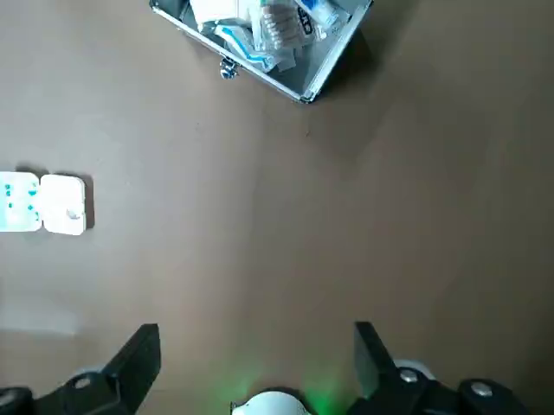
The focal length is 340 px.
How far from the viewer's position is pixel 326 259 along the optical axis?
64.4 cm

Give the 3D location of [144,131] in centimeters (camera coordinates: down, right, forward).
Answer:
(-13.6, -23.4, 58.8)

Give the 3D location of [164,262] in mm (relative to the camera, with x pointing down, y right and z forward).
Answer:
(105, -223, 654)

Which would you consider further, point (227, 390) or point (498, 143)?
point (227, 390)

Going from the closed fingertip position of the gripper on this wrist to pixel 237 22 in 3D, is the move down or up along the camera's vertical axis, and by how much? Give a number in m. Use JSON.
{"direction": "up", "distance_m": 0.326}

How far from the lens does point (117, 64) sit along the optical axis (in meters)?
0.559

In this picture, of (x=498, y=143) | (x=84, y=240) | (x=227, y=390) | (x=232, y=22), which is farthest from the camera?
(x=227, y=390)

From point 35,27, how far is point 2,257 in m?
0.437

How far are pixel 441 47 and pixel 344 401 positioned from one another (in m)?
0.724

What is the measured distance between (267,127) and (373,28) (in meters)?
0.231

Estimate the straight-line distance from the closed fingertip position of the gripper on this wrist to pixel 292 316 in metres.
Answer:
0.551

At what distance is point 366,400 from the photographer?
0.080 meters

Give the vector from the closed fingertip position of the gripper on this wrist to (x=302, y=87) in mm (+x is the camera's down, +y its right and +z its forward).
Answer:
(-256, 49, 399)

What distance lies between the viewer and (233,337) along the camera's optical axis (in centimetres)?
69.7

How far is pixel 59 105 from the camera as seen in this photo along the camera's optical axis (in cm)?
57.9

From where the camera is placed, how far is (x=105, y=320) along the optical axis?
2.275 feet

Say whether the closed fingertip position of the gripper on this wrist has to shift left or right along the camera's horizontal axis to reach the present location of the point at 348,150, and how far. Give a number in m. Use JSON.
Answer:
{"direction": "right", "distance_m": 0.131}

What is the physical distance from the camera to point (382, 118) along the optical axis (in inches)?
22.49

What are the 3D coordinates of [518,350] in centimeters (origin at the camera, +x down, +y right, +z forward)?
(29.3, 49.7, 68.6)

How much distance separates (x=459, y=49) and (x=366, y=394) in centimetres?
59.4

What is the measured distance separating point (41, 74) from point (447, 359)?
0.943 m

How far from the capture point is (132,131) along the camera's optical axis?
588 millimetres

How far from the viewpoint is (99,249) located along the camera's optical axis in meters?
0.650

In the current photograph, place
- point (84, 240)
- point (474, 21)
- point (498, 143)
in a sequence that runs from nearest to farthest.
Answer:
1. point (474, 21)
2. point (498, 143)
3. point (84, 240)

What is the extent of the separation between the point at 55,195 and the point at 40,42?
0.848 ft

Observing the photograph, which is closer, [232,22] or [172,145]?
[232,22]

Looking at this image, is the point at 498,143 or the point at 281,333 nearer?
the point at 498,143
